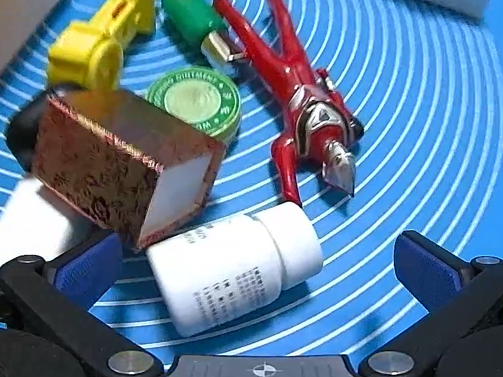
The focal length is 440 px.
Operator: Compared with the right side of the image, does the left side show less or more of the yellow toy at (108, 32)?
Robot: more
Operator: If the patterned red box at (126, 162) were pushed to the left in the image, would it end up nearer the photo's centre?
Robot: no
